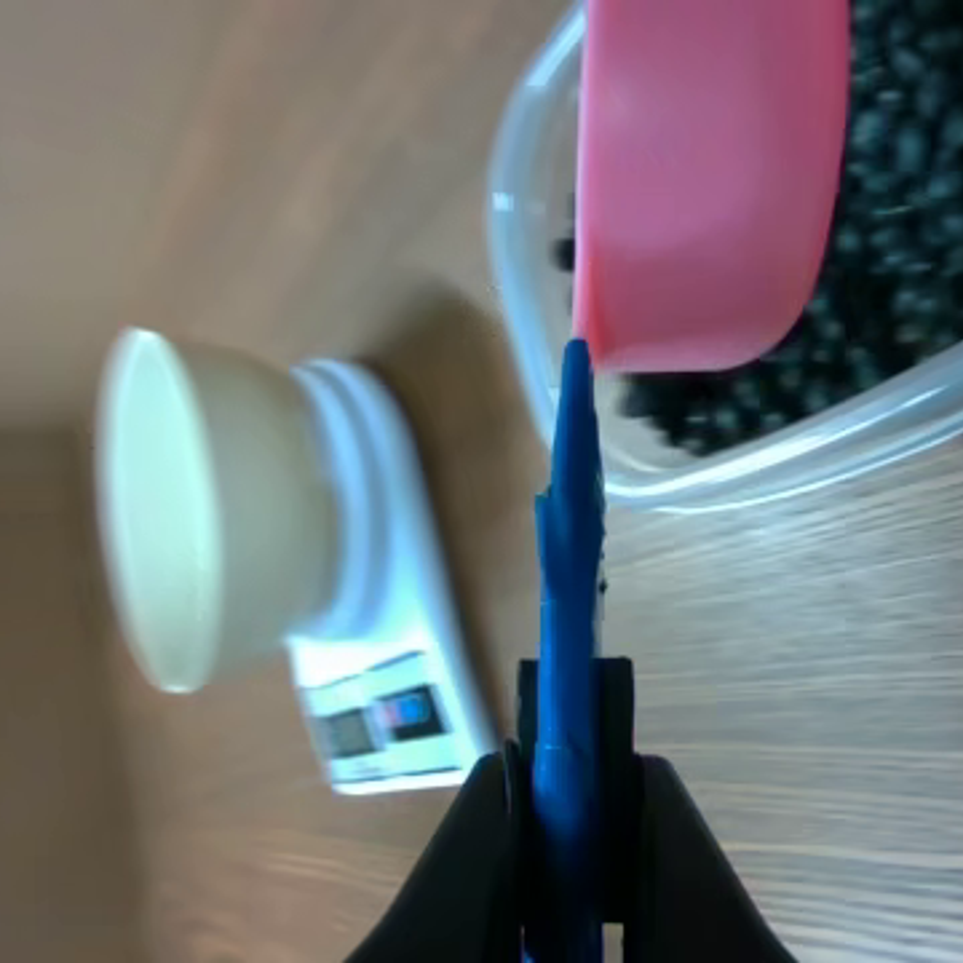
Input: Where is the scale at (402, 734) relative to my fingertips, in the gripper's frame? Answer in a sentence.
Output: Using the gripper's own axes, the move from the fingertips to the scale at (402, 734) is 86mm to the left, 209mm down and 252mm forward.
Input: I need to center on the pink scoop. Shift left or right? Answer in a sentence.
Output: To reach the pink scoop, the hand has to go right.
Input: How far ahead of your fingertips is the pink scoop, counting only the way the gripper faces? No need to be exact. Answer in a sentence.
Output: The along-axis distance from the fingertips to the pink scoop works out to 51mm.
